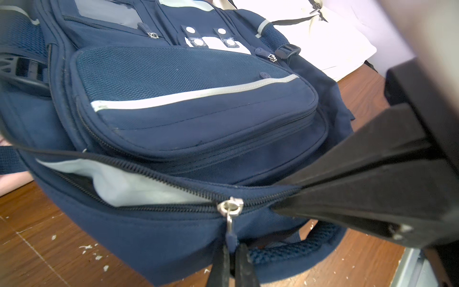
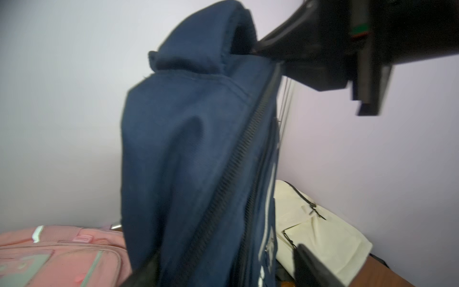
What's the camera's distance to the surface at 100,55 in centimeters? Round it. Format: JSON {"result_cm": 39}
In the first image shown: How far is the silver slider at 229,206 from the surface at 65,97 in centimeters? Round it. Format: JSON {"result_cm": 14}
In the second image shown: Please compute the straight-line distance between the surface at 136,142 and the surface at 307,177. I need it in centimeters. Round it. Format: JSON {"result_cm": 71}
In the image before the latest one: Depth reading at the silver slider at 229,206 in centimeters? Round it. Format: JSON {"result_cm": 9}
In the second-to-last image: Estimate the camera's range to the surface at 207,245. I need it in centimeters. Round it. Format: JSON {"result_cm": 9}
